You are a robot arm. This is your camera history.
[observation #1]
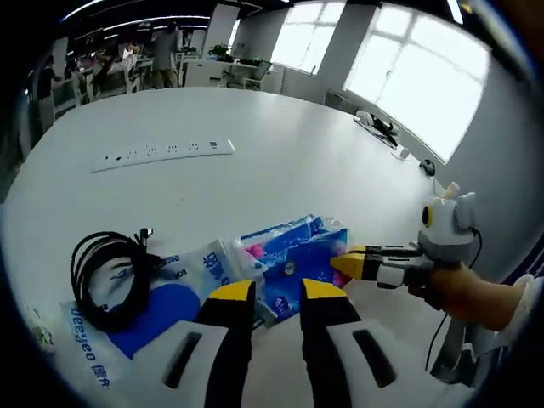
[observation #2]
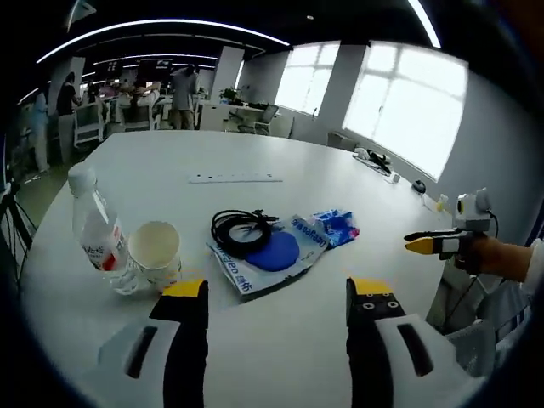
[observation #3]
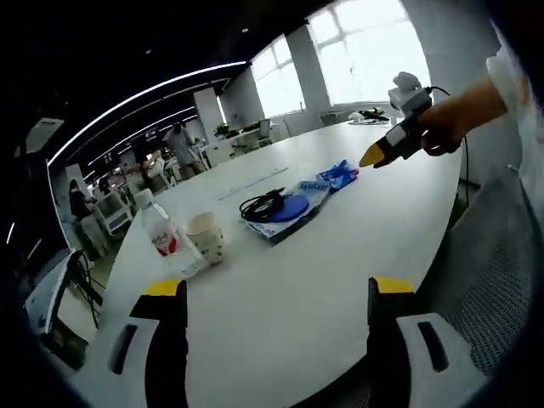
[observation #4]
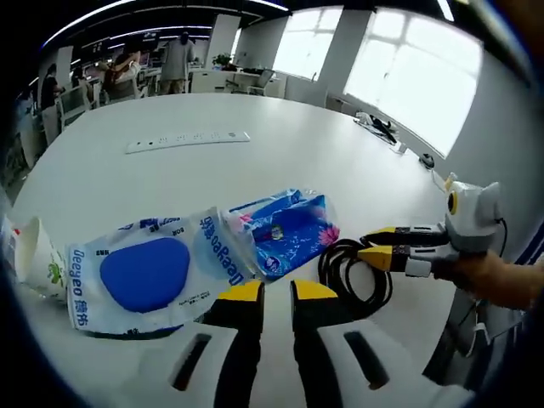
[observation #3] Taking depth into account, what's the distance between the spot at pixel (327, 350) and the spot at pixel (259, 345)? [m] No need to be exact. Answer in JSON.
{"answer_m": 0.08}
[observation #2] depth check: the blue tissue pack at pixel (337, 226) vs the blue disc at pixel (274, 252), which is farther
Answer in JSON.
{"answer": "blue tissue pack"}
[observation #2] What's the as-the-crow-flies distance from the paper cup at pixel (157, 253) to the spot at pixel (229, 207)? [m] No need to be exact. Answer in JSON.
{"answer_m": 0.22}
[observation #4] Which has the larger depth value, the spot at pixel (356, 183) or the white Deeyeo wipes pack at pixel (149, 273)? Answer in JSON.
{"answer": "spot at pixel (356, 183)"}
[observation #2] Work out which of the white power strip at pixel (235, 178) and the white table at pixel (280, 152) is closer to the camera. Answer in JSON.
{"answer": "white power strip"}
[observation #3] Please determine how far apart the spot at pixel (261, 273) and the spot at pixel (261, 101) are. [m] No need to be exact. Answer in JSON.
{"answer_m": 5.02}
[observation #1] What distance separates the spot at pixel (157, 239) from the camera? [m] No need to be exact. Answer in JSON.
{"answer_m": 0.17}
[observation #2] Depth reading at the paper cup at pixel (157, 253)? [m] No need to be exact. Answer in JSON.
{"answer_m": 0.18}
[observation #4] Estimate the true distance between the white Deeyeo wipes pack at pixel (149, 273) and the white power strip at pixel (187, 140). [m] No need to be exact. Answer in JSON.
{"answer_m": 0.31}
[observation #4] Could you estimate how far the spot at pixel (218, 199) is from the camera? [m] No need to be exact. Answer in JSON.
{"answer_m": 0.25}
